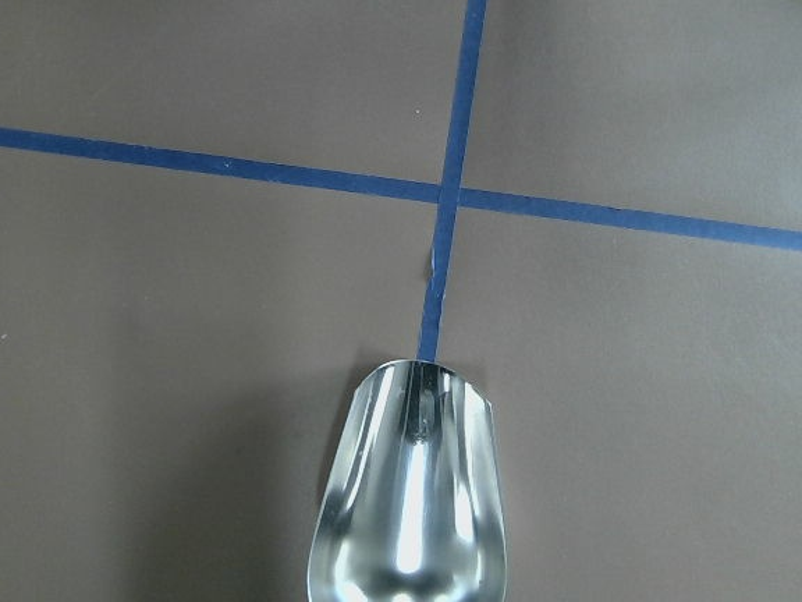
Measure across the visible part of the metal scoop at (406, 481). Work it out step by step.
Real span ≈ 8.8 cm
Edge pixels: (329, 481), (497, 481)
Apparent span = 497 − 329 = 168 px
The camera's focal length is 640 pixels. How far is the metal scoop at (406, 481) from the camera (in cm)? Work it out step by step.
Distance = focal length × real span / apparent span = 640 × 8.8 / 168 = 33.5 cm
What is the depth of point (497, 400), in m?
0.348
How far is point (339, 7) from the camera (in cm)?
33.7
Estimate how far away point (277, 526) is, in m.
0.349
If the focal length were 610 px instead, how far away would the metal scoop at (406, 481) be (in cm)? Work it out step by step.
Distance = focal length × real span / apparent span = 610 × 8.8 / 168 = 32.0 cm
